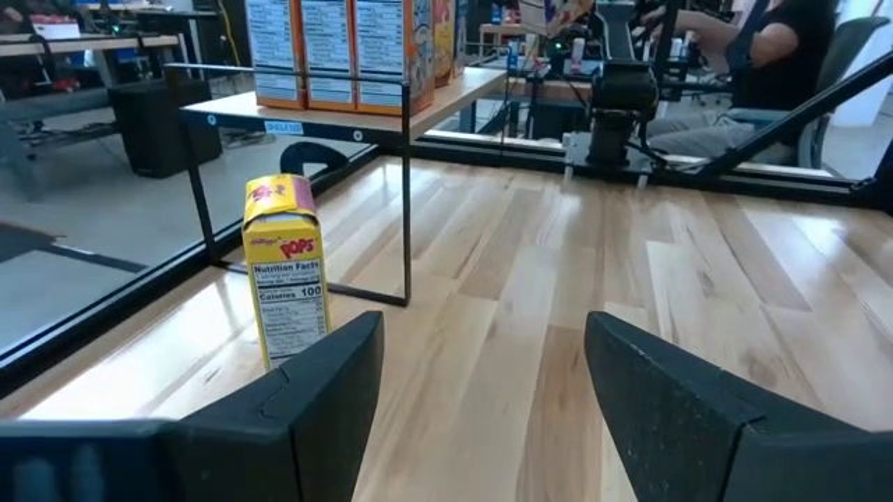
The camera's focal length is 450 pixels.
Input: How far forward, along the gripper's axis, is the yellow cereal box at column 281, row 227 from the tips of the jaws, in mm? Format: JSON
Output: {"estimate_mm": 132}
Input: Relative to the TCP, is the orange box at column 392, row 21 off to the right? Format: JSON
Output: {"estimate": false}
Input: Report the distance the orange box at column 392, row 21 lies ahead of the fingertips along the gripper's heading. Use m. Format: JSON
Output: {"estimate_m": 0.260}
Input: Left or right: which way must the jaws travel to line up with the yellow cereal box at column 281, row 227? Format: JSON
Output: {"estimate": "left"}
